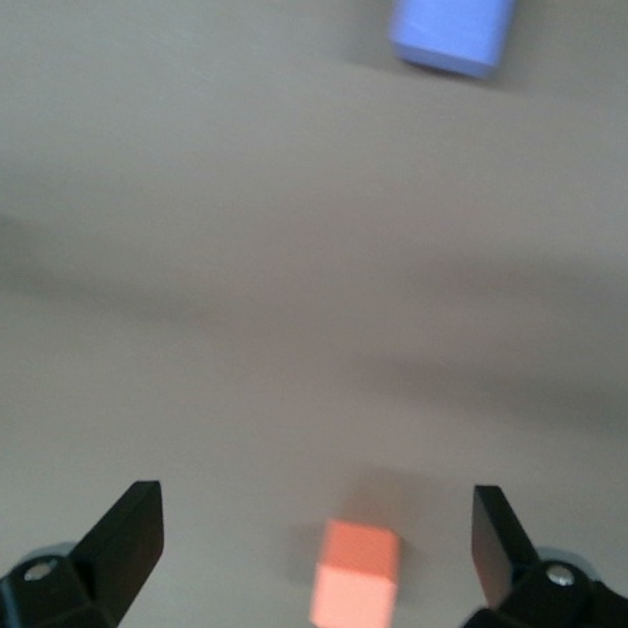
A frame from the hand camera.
Which sits closer to the frame's left border: the orange block at (357, 574) or the purple block at (456, 19)?

The orange block.

To lose sight of the purple block at (456, 19) as quickly as possible by panning, which way should the camera go, right or left?

Left.

Going from the top of the image toward the bottom, which do you get to later: the purple block at (456, 19) or the orange block at (357, 574)?

The orange block.

